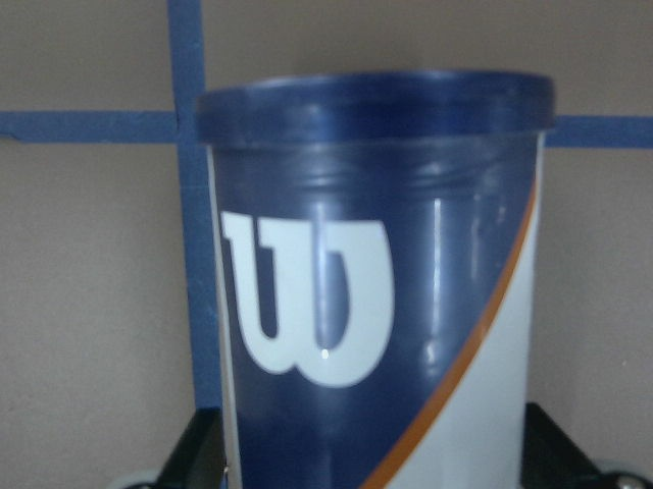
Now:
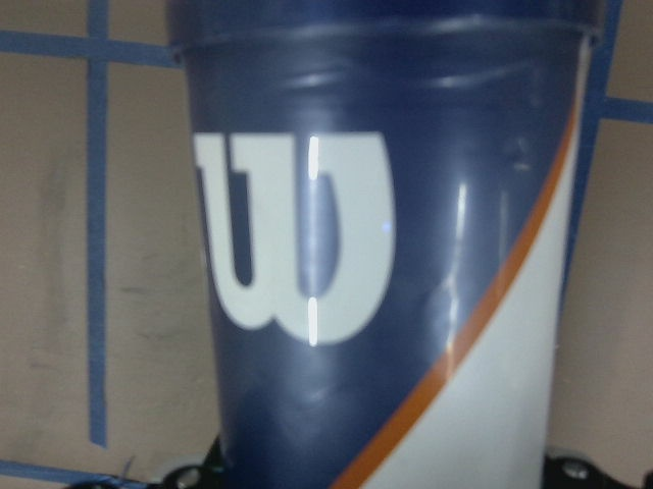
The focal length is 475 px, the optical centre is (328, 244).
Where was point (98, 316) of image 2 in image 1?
out of view
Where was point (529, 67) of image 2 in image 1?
moved
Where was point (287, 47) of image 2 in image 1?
moved
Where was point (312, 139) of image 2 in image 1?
moved
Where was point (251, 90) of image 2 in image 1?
moved
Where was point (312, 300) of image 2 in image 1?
moved
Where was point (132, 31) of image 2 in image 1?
out of view
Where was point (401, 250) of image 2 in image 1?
moved
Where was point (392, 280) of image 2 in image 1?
moved
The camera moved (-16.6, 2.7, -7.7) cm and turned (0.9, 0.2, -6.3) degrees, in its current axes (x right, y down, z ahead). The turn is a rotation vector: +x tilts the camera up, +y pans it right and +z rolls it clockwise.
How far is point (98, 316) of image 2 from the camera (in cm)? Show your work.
Same point in image 1: out of view, so can't triangulate
Estimated depth ≈ 25.7 cm
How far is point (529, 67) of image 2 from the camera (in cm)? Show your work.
Same point in image 1: it moved, so can't triangulate
Estimated depth ≈ 7.0 cm
